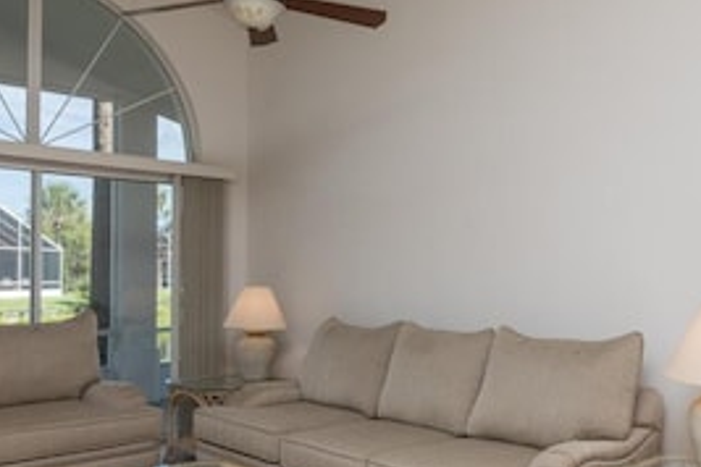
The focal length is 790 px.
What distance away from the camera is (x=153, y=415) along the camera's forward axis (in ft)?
14.8

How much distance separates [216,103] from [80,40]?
1.05 meters

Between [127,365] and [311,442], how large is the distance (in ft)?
7.98

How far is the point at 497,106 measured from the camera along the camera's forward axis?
14.3 ft

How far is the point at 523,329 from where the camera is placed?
415 cm

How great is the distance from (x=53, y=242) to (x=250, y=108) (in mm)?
1803

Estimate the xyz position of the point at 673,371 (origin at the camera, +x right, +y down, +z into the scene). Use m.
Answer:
(1.22, 0.52, 2.92)

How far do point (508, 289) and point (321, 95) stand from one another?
2.12 metres

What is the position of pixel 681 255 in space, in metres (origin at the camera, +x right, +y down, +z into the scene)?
(1.50, 0.10, 3.51)

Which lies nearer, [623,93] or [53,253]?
[623,93]

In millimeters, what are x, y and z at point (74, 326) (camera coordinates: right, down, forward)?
(-1681, 580, 4940)

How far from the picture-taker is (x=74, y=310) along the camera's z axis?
5488 millimetres

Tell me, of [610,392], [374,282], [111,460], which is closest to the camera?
[610,392]

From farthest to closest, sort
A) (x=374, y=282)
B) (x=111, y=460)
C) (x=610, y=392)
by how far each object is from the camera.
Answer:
1. (x=374, y=282)
2. (x=111, y=460)
3. (x=610, y=392)

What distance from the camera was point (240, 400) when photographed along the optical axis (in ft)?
15.1

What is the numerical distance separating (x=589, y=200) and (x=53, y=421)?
9.81 feet

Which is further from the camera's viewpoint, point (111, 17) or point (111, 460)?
point (111, 17)

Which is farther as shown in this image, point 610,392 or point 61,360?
point 61,360

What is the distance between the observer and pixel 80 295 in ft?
18.1

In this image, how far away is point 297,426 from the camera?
4034 millimetres

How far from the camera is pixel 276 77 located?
6.01m

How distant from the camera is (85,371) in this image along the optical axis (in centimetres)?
486

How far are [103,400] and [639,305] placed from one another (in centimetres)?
301
